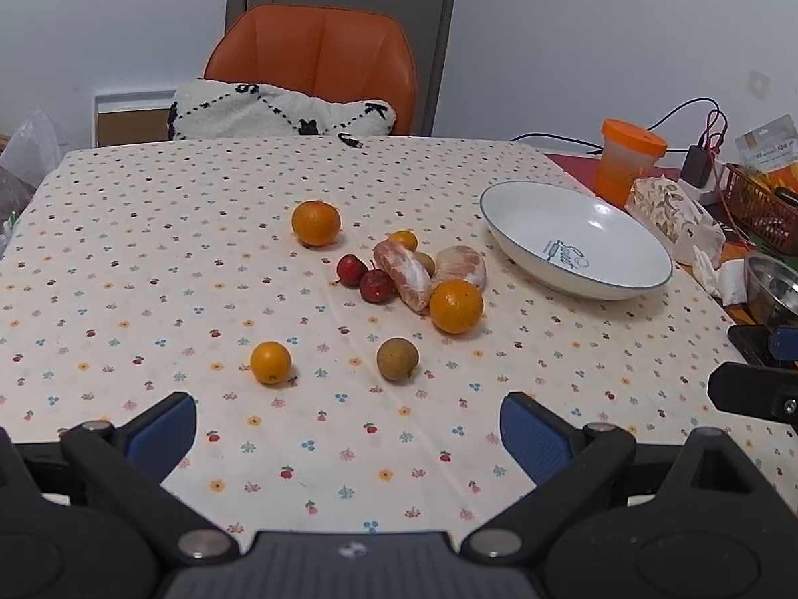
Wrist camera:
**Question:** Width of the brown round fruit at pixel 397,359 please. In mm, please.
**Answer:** Maybe 27 millimetres.

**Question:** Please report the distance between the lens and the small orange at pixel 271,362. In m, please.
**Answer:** 0.288 metres or so.

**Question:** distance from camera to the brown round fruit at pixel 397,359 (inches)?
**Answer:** Approximately 11.9 inches.

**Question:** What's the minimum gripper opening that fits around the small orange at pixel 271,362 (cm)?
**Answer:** Around 2.6 centimetres across.

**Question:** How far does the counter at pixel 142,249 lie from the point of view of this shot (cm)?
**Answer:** It's roughly 40.0 centimetres from the lens.

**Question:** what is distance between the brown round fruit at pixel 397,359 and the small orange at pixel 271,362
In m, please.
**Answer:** Estimated: 0.077 metres.

